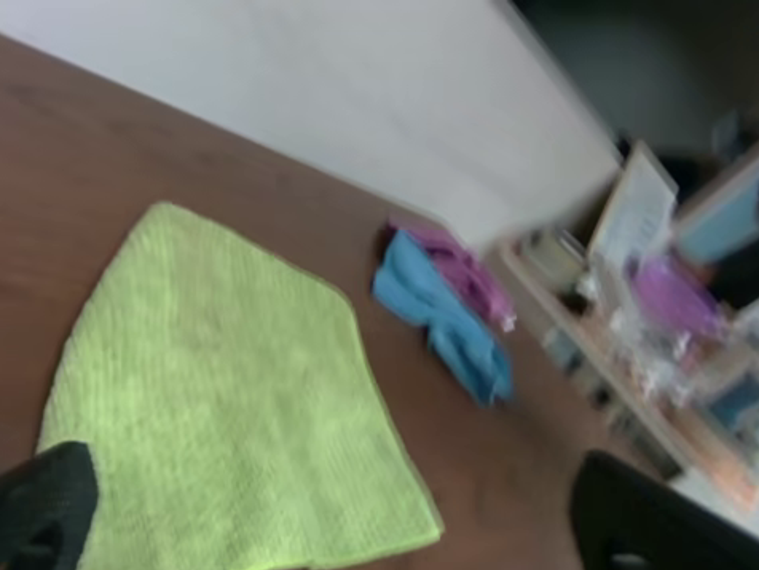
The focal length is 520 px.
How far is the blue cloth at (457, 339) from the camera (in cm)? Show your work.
Actual size ≈ 23.7 cm
Endpoints: (385, 258), (507, 395)
Size in pixels = √((507 - 385)² + (395 - 258)²) = 183 px
Distance = focal length × actual size / size in pixels = 520 × 23.7 / 183 = 67.3 cm
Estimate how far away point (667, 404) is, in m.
1.192
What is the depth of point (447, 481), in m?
0.450
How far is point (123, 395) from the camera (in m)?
0.296
